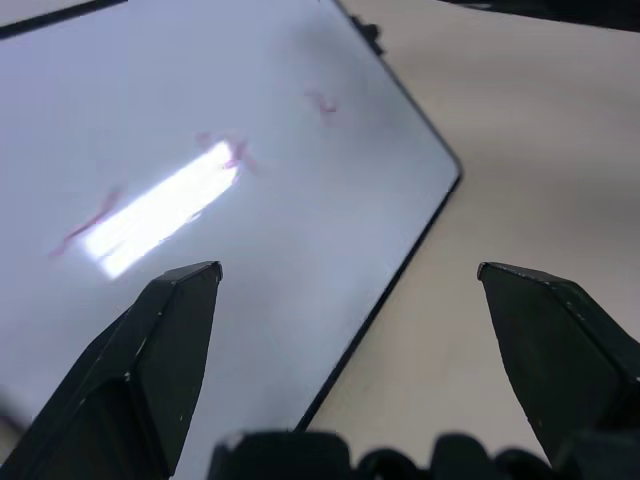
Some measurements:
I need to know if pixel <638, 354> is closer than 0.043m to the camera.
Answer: Nope.
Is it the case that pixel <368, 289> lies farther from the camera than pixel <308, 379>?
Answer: Yep.
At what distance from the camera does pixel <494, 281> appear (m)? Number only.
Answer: 0.100
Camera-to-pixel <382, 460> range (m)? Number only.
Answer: 0.062
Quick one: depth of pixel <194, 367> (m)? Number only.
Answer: 0.081
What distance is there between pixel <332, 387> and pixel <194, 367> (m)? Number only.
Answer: 0.133
